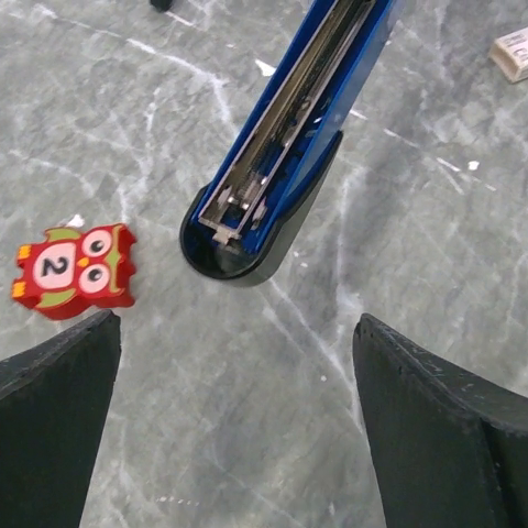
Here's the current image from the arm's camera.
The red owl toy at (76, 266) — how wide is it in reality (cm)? 6.7 cm.
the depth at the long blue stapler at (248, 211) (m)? 0.130 m.
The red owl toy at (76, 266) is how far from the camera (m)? 0.281 m.
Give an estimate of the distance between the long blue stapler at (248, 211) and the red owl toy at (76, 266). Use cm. 18.4 cm.
